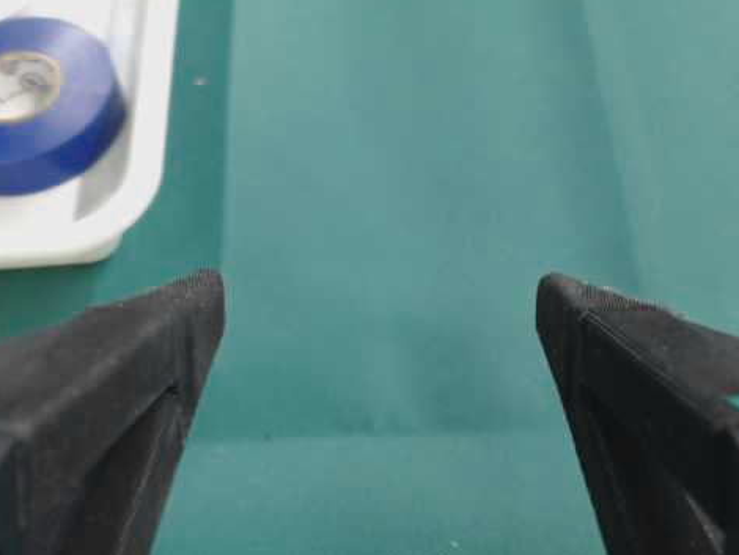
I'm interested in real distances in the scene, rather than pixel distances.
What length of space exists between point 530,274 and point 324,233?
2.85 inches

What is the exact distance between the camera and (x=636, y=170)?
1.179 ft

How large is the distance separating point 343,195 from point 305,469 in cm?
10.6

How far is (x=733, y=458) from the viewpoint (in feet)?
0.270

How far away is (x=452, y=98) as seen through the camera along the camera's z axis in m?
0.385

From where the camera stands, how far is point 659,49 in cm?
39.4

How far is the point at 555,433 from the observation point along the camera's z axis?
303 millimetres

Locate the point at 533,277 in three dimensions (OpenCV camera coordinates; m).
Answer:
(0.055, 0.000, 0.335)

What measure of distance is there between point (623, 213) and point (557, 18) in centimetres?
10.2

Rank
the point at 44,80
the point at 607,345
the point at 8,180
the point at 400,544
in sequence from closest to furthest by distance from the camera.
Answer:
the point at 607,345, the point at 400,544, the point at 8,180, the point at 44,80

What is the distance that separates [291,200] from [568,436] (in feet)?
0.423

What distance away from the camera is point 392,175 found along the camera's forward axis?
1.195ft

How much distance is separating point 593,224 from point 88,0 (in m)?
0.237

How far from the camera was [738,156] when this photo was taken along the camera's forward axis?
1.184 feet

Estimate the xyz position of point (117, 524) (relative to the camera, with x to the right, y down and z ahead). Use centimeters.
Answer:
(-3.0, 3.0, 12.1)

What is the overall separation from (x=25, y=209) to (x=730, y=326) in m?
0.247

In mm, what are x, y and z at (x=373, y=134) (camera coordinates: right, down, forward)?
(1, -54, 376)

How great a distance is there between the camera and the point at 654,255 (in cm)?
33.8

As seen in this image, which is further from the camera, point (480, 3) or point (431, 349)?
point (480, 3)

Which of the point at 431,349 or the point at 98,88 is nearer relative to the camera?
the point at 431,349

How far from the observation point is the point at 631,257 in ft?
1.109

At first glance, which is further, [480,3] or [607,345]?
[480,3]

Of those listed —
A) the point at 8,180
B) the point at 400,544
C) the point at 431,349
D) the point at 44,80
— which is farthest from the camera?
the point at 44,80
